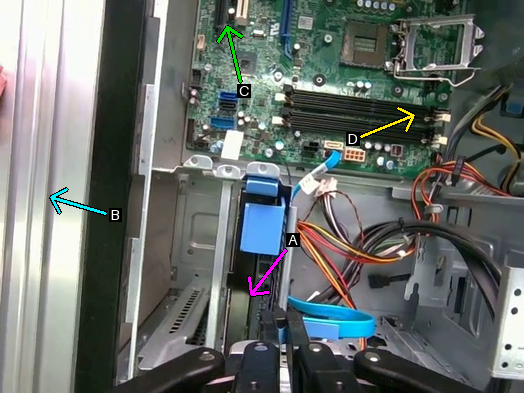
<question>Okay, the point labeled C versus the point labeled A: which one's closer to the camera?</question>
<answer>the point labeled A</answer>
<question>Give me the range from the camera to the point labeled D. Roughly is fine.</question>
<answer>300 mm</answer>
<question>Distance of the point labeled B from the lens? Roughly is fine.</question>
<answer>330 mm</answer>
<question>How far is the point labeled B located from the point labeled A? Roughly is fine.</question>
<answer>266 mm</answer>
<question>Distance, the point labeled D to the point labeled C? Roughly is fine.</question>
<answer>191 mm</answer>
